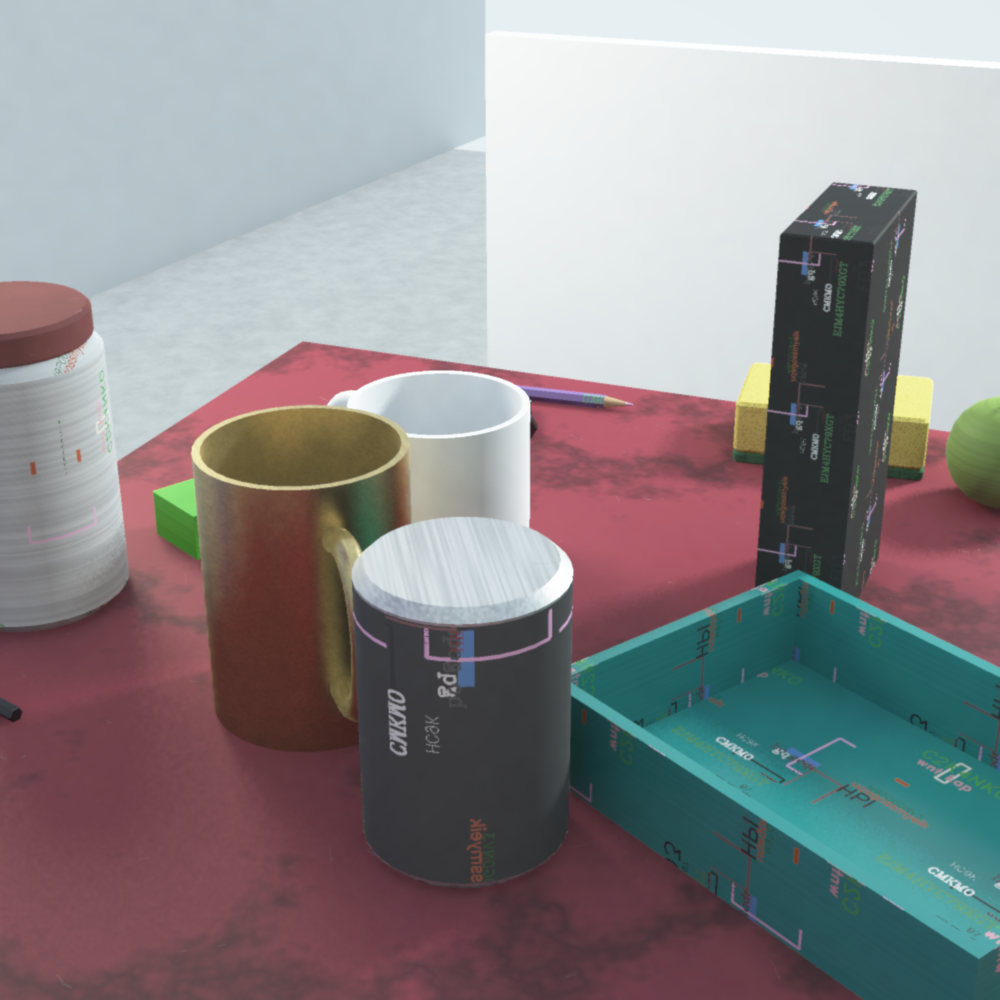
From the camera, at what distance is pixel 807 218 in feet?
2.189

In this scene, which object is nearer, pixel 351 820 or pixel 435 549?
pixel 435 549

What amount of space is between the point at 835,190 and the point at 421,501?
0.745 ft

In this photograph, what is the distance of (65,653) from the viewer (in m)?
0.706

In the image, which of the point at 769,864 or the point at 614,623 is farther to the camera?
the point at 614,623

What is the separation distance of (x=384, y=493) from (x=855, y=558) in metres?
0.231

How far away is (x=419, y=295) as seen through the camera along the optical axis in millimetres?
4217

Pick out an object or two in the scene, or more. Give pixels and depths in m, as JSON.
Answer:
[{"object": "mug", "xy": [292, 563], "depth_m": 0.602}]

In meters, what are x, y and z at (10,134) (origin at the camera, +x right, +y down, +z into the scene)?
(-1.156, -0.863, 3.854)

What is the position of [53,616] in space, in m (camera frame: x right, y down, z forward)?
(-0.196, 0.051, 0.718)

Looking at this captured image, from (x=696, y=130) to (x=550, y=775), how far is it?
820mm

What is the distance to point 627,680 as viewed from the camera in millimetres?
630

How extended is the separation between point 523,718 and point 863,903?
12.1 centimetres

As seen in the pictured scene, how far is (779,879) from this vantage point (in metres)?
0.528

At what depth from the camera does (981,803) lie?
0.600m

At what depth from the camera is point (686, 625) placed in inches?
25.28

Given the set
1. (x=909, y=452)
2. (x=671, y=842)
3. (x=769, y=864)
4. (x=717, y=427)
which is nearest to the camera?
(x=769, y=864)

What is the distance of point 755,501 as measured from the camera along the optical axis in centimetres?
84.5
